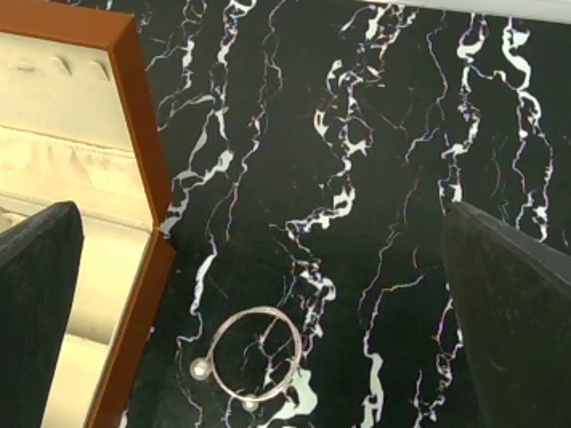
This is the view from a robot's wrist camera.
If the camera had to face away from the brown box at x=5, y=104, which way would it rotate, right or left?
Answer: Right
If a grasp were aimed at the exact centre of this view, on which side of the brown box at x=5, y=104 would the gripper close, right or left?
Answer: Right
